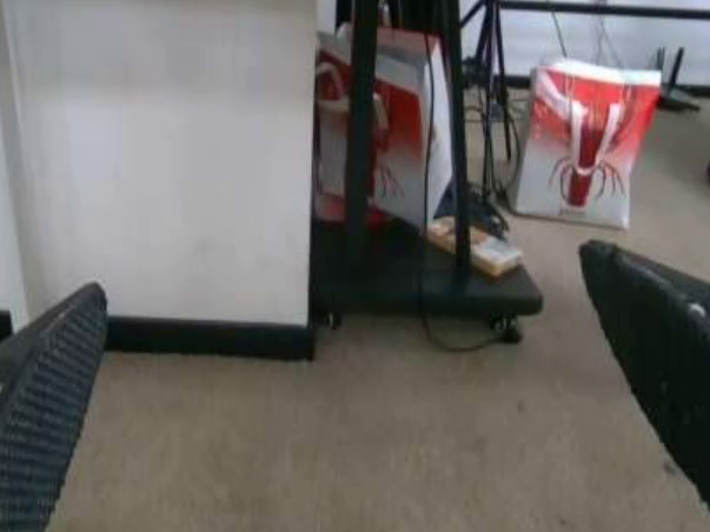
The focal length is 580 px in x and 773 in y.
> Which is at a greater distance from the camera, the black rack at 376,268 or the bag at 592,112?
I think the bag.
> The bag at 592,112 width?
Maybe 27cm.
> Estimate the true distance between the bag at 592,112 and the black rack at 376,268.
It's about 76cm.
